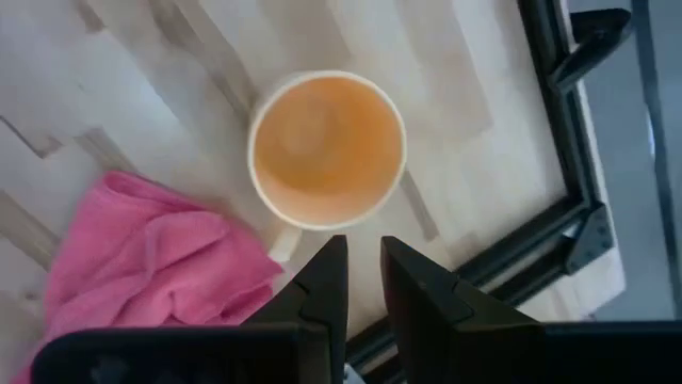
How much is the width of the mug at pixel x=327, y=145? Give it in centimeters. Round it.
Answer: That'd be about 9cm.
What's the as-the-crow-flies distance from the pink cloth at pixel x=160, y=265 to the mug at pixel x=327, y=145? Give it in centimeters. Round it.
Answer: approx 15cm
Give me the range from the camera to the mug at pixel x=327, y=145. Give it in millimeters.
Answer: 274mm, roughly.
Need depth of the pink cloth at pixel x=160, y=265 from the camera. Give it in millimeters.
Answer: It's about 245mm away.
